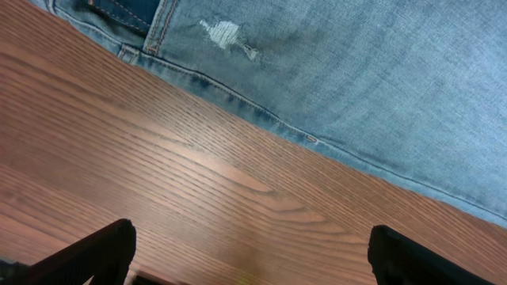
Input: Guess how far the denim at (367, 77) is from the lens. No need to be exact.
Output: About 20 centimeters.
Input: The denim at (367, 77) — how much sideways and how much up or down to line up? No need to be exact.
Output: 9 centimeters right, 3 centimeters up.
